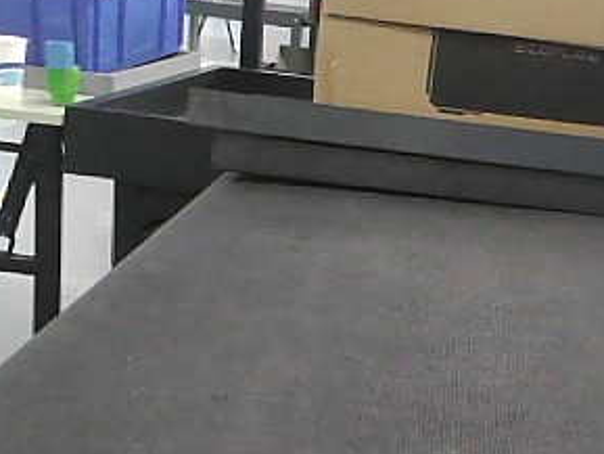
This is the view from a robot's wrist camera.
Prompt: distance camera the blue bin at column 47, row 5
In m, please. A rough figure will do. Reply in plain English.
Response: From the viewpoint of this photo, the blue bin at column 47, row 5 is 1.58 m away.

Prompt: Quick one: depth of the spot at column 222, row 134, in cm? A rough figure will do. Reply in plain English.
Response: From where the picture was taken, the spot at column 222, row 134 is about 100 cm away.

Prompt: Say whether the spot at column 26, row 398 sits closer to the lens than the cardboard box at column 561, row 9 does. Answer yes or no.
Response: Yes

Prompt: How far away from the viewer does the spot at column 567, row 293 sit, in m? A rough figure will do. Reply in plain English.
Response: The distance from the camera to the spot at column 567, row 293 is 0.73 m.

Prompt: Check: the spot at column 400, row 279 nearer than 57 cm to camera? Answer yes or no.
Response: No

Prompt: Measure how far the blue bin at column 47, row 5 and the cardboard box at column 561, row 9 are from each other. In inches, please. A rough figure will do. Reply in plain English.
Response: The Euclidean distance from the blue bin at column 47, row 5 to the cardboard box at column 561, row 9 measures 35 in.

